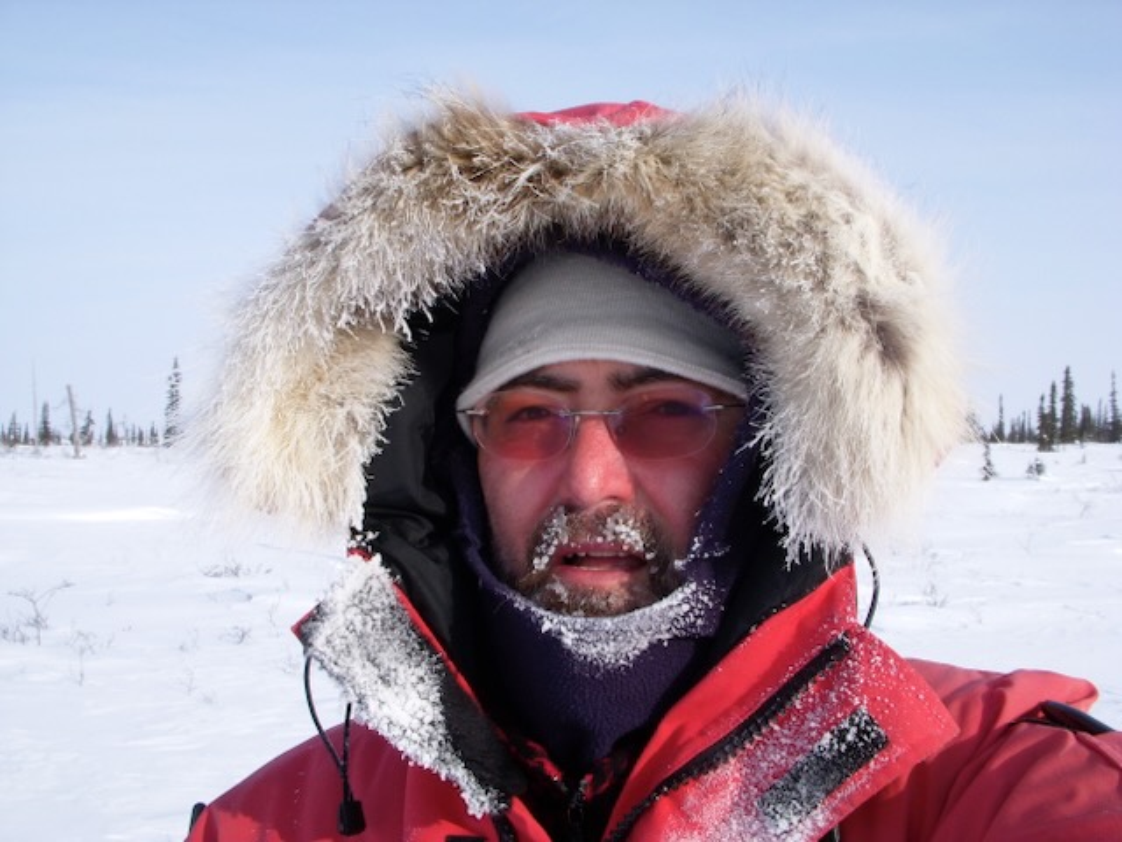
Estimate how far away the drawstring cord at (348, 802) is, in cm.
63.0
